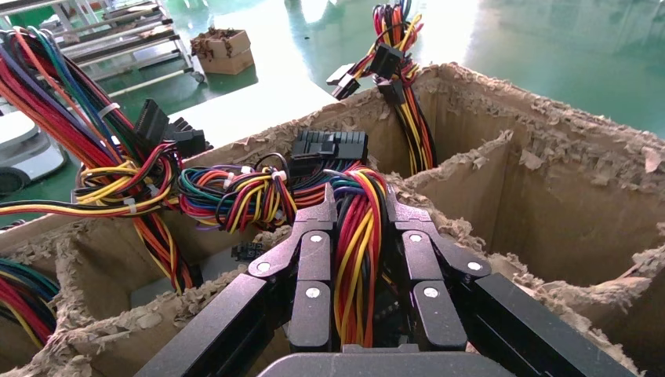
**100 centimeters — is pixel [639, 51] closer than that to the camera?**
nope

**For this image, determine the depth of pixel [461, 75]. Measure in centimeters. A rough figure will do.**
25

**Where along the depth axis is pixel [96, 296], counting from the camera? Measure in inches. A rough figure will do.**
8

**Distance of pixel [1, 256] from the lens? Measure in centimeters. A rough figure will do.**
19

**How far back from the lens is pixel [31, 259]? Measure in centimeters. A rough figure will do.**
19

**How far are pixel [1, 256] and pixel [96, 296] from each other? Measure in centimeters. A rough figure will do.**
6

